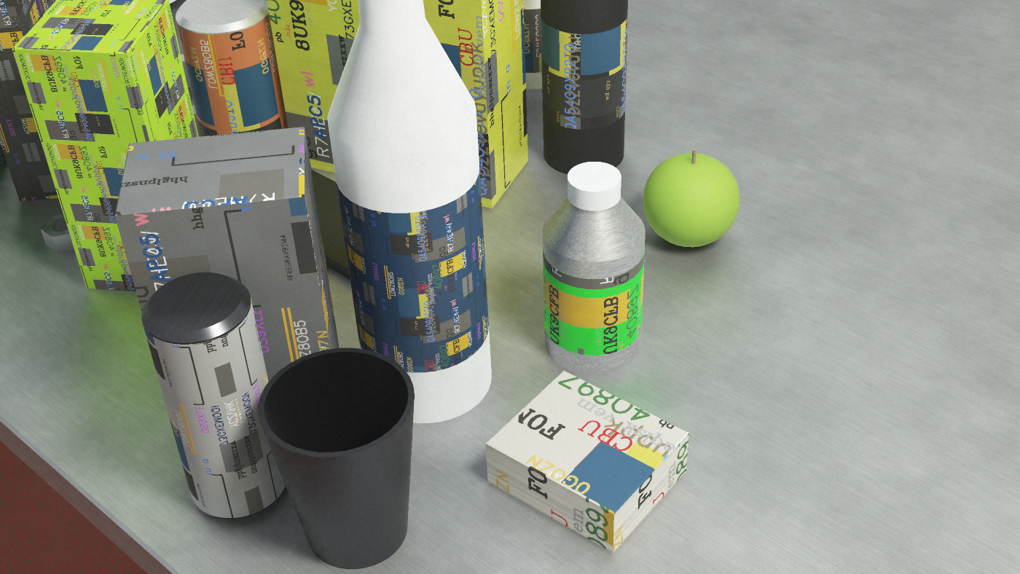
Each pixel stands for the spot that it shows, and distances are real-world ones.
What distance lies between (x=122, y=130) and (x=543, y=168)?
1.027ft

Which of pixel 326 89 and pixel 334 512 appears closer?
pixel 334 512

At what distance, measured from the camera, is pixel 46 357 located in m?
0.801

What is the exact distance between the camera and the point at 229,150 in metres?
0.665

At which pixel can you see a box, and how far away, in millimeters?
(587, 459), 675 millimeters

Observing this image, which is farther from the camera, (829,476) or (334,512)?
(829,476)

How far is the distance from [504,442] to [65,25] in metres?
0.359

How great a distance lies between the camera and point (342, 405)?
0.669 m

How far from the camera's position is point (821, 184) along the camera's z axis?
3.012 feet

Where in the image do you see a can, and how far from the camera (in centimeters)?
[213, 391], 63.0 centimeters

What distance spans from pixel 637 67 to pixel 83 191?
46.7cm

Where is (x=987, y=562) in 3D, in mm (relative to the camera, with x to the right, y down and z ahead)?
(243, 140, 654)

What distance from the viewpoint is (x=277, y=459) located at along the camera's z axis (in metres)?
0.618

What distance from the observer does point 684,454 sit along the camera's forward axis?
2.282ft

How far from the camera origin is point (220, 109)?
915 millimetres

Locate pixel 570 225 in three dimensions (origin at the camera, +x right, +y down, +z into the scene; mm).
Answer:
(34, -35, 722)

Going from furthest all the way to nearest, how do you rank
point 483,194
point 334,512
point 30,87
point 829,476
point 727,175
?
point 483,194 → point 727,175 → point 30,87 → point 829,476 → point 334,512

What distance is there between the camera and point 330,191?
0.917 m

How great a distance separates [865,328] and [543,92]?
0.283m
